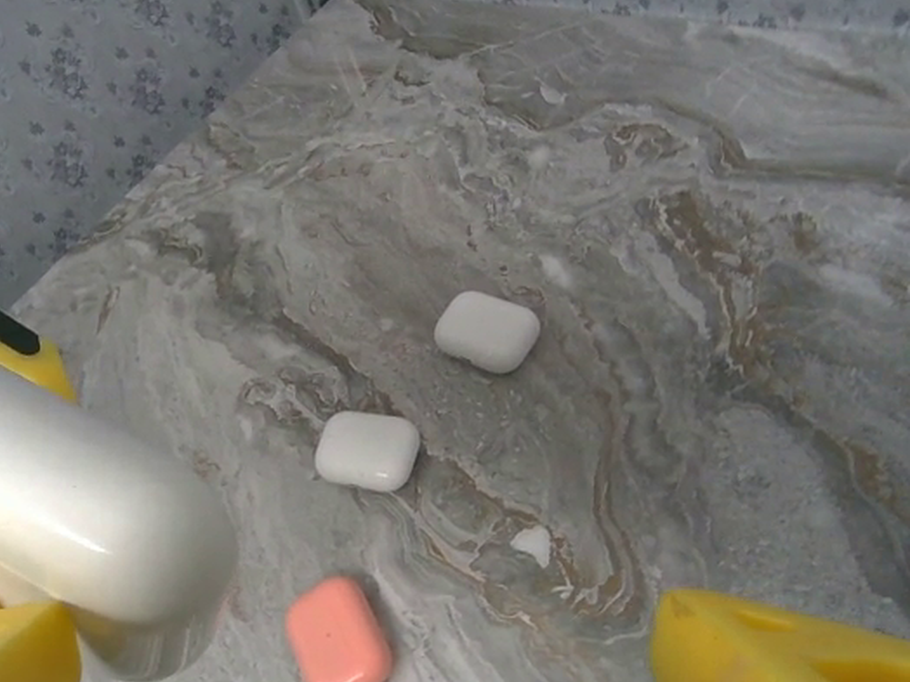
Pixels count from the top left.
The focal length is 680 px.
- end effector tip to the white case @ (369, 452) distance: 29.0cm.
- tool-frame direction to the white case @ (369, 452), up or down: Down.
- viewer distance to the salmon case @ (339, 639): 32.9cm.
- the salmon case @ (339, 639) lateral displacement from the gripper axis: Left by 0.9cm.
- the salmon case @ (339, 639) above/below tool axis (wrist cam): Down by 18.6cm.
